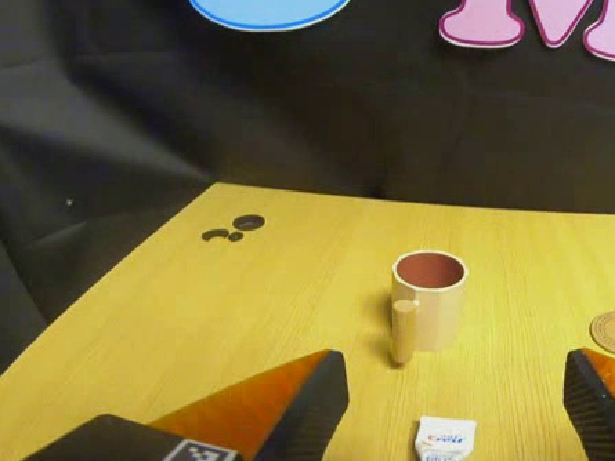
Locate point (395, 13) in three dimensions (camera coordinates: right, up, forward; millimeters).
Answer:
(105, 339, 535)

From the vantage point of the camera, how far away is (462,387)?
404 mm

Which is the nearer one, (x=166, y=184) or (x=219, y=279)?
(x=219, y=279)

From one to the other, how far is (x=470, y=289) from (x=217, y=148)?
1.698 feet

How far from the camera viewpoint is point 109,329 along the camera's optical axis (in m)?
0.501

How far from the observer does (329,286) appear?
1.885 feet

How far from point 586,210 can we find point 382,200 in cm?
36.7

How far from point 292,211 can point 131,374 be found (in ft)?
1.397

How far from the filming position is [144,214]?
34.31 inches

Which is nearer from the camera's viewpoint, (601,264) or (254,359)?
(254,359)

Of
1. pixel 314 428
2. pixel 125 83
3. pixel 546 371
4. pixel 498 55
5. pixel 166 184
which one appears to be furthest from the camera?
pixel 166 184

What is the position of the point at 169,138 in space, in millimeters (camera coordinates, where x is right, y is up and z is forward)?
(-272, 181, 804)

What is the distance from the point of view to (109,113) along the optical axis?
2.495 feet

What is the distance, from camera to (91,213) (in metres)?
0.830

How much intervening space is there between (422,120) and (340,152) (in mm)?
153

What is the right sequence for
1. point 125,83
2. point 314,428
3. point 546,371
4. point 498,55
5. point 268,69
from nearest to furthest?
point 314,428
point 546,371
point 498,55
point 268,69
point 125,83

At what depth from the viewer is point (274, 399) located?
4.99 inches

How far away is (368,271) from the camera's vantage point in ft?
1.960

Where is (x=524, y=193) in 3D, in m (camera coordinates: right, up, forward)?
(0.360, 0.065, 0.673)

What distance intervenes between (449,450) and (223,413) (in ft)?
0.968

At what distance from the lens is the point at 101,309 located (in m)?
0.533

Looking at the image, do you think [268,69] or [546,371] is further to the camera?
[268,69]

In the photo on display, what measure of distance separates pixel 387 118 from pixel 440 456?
533 millimetres
